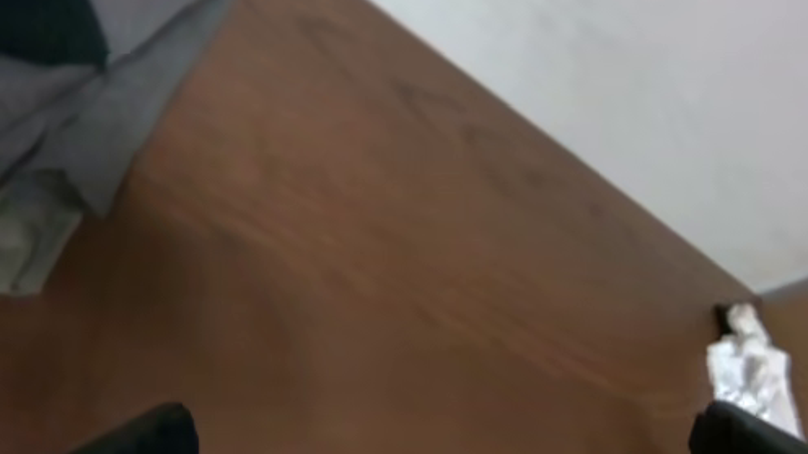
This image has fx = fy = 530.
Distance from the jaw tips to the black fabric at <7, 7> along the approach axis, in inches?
8 inches
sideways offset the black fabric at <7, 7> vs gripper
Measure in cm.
left by 21 centimeters
